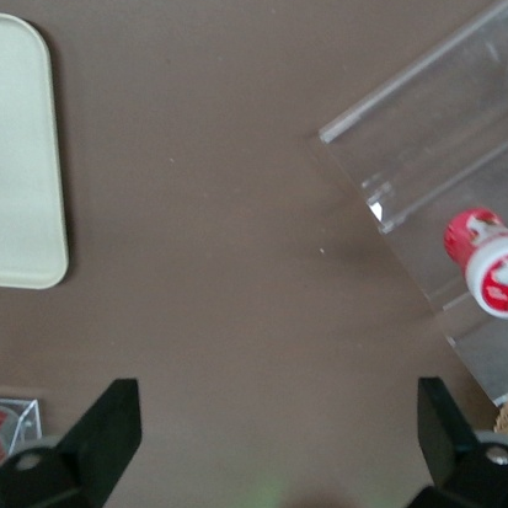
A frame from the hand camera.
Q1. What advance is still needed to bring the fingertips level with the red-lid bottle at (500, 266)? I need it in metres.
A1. ~0.157 meters

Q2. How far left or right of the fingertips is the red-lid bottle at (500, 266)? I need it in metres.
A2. 0.133 meters to the right

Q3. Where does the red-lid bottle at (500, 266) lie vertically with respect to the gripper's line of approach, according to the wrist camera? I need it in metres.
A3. 0.002 meters up

